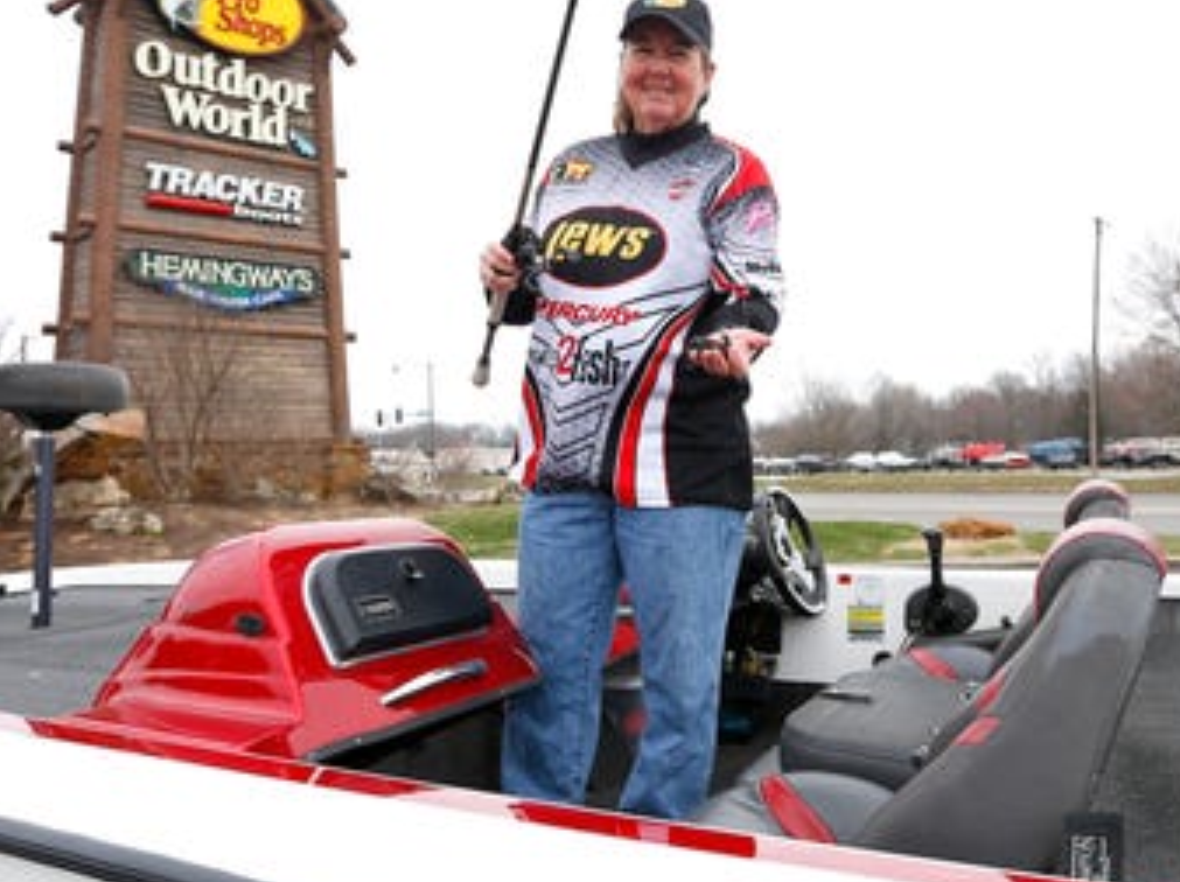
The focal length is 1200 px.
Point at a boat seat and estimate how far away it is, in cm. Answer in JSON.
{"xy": [992, 743], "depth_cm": 154.0}
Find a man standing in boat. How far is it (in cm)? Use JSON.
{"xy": [635, 414], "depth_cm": 218.3}
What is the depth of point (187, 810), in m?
1.607
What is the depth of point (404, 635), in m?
2.202
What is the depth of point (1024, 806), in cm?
151.0
